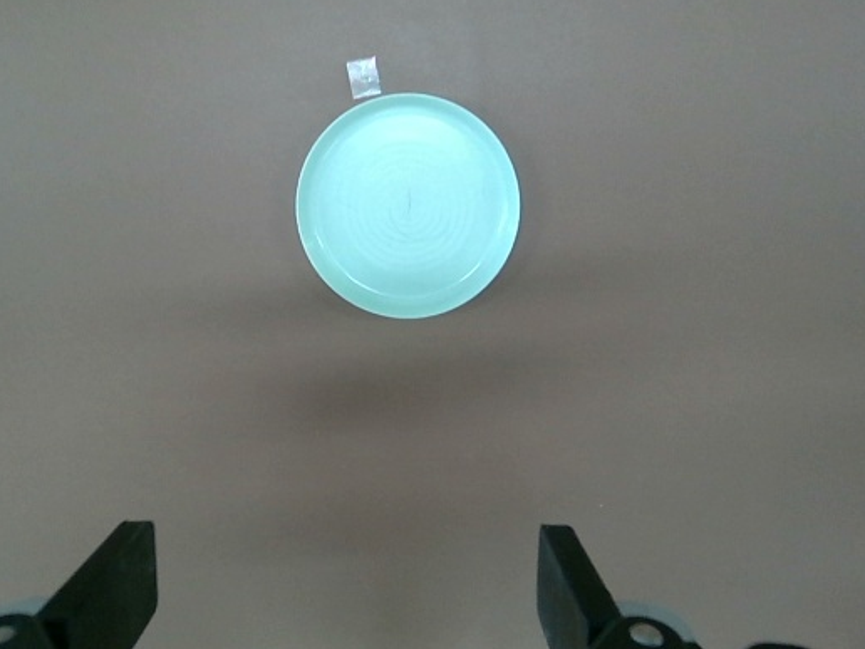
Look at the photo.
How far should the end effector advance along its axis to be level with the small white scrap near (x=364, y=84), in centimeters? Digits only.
38.4
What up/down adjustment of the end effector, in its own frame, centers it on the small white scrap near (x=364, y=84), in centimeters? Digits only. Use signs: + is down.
-20.0
